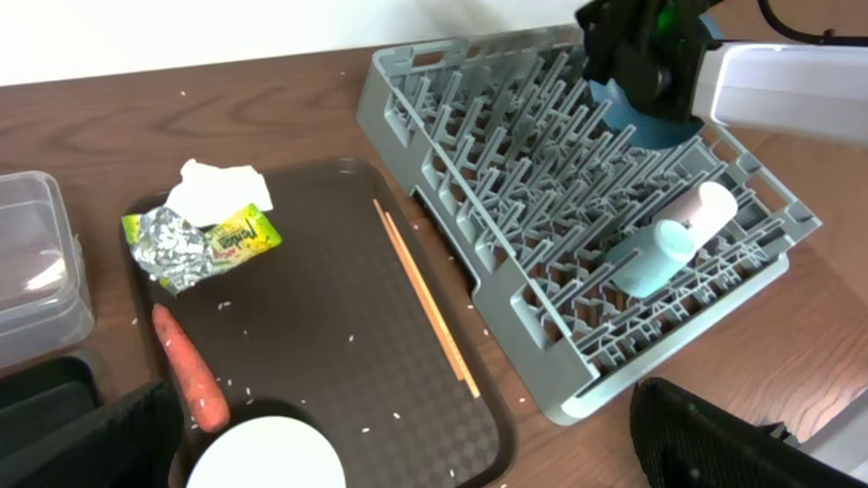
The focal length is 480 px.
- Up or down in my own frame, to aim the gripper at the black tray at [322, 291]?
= down
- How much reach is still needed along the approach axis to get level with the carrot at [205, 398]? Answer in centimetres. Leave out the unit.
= 22.9
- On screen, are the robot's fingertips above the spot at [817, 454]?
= yes
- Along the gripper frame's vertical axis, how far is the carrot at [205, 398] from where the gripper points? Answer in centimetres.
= 22.9 down
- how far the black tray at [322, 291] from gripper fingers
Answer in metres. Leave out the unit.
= 0.429
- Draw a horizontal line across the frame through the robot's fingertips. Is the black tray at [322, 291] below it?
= no
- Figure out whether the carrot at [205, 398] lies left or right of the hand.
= left
